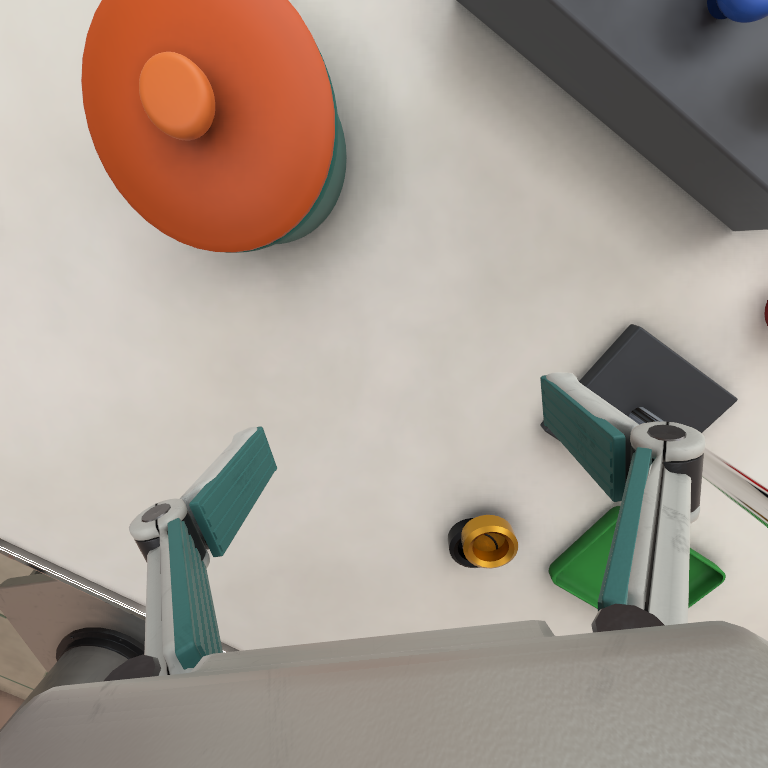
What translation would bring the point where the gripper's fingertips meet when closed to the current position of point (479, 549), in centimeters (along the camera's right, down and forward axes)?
(8.1, 13.3, 17.3)

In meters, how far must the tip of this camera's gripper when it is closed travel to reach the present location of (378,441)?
0.16

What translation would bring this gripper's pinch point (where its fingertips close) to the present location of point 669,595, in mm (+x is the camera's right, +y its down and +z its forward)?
(46, 19, -101)

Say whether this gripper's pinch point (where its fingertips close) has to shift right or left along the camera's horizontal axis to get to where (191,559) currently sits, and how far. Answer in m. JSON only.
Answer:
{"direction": "left", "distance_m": 0.062}

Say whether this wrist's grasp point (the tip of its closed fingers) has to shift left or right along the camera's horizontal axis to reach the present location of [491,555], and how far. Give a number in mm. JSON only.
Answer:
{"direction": "right", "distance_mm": 91}

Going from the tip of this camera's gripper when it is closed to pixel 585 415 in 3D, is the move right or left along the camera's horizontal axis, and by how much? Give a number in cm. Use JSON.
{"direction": "right", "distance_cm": 6.1}

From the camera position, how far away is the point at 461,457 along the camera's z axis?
0.33 m

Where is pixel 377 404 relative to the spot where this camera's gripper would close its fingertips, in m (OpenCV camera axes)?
(-0.013, -0.004, 0.145)

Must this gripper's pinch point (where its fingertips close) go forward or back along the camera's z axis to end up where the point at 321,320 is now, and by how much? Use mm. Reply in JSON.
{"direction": "forward", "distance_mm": 122}

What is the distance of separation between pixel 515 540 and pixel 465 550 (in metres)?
0.04

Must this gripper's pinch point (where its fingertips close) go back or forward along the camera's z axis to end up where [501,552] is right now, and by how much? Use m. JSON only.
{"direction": "forward", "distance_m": 0.165}

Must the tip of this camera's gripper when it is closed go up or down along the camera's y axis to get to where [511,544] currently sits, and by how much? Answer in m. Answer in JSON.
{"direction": "down", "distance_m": 0.119}

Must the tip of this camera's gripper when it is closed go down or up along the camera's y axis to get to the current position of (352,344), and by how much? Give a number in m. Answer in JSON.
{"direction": "up", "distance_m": 0.053}

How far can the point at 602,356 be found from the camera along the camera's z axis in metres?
0.29

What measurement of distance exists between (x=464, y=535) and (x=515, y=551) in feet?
0.15

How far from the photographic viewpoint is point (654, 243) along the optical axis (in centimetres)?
26.3

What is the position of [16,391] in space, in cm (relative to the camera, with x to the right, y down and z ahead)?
(-32.6, 0.7, 32.9)

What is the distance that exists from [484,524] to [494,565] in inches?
1.69

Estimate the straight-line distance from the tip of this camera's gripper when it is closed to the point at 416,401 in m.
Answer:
0.14

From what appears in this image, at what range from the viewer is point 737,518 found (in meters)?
0.34
